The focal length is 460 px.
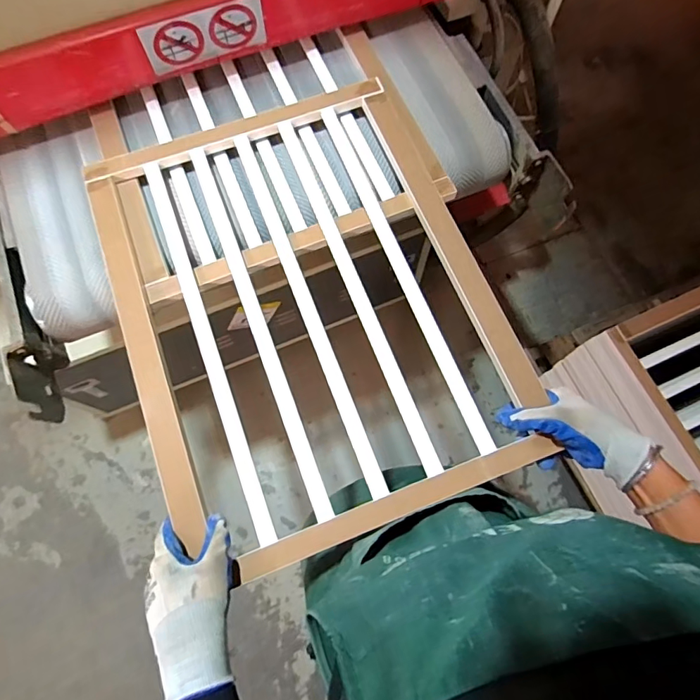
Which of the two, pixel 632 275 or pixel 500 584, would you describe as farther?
pixel 632 275

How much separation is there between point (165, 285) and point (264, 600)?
3.725 feet

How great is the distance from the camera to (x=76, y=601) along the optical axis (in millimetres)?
1458

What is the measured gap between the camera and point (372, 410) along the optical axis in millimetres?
568

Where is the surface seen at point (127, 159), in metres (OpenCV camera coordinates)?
(-0.332, -0.284, 0.683)

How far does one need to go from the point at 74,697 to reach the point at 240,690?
55.0cm

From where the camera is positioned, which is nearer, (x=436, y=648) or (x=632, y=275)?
(x=436, y=648)

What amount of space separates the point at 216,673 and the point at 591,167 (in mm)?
2284

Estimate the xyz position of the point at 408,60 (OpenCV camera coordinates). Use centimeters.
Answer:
(10.2, -50.3, 79.8)

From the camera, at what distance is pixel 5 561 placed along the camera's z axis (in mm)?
1473

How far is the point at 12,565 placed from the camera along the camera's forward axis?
4.842 ft

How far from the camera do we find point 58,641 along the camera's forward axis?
56.88 inches

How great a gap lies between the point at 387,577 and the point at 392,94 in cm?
69.2

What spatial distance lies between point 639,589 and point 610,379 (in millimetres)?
924

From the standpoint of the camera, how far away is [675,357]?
141.4 centimetres

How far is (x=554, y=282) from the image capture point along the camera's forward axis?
168.1 centimetres

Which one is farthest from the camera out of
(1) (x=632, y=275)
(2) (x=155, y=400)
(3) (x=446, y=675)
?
(1) (x=632, y=275)

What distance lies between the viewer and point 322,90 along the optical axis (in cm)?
76.8

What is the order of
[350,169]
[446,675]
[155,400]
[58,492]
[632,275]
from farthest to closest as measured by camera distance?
[632,275] → [58,492] → [350,169] → [155,400] → [446,675]

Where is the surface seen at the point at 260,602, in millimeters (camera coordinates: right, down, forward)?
(-272, 764, 1390)

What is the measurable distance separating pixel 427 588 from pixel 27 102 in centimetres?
83.8

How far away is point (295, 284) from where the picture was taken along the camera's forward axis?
62.2 centimetres

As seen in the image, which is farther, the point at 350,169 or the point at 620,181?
the point at 620,181
